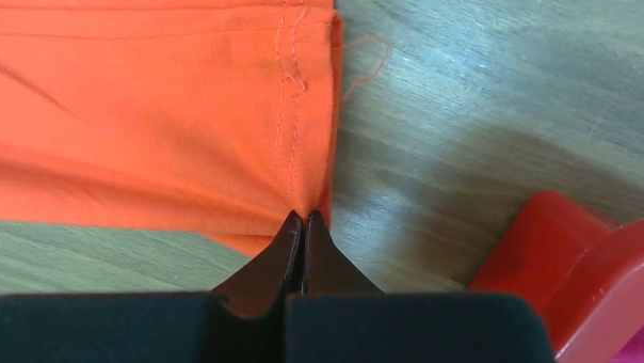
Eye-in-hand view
Operator: Would moving the gripper 7.5 centimeters in its pointing direction leave it still before the orange t-shirt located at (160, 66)? Answer yes or no.
Robot: no
Operator: Tell me whether the orange t-shirt sits left of the fingers. Answer yes or no.
Robot: yes
